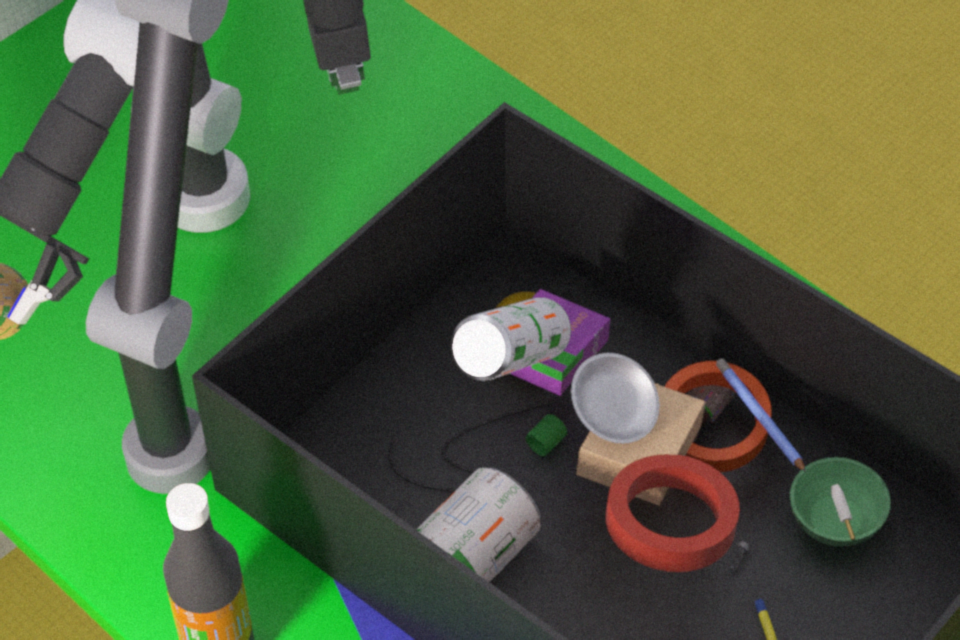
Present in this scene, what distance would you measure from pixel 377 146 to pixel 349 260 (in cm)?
31.0

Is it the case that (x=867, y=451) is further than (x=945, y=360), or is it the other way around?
(x=945, y=360)

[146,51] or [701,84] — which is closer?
[146,51]

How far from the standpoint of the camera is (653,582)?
1.844 metres

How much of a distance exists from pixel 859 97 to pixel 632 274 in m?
1.405

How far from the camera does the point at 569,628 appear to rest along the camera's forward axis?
1818 mm

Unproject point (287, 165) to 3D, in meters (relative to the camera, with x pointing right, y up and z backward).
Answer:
(-0.191, 0.153, -2.148)

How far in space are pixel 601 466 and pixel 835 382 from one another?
229mm

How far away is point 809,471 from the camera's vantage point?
187.7 cm

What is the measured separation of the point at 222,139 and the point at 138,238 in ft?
1.081

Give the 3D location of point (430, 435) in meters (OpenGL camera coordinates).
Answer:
(-0.044, -0.103, -1.942)

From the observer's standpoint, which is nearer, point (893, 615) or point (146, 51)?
point (146, 51)

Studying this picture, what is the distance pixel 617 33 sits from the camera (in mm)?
3385

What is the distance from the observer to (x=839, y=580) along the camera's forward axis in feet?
6.047

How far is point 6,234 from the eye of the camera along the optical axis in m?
2.098

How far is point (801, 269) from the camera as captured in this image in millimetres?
3088

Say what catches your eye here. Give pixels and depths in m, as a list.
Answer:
- cap (546,435): 1.911 m

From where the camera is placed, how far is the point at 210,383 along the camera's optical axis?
69.81 inches
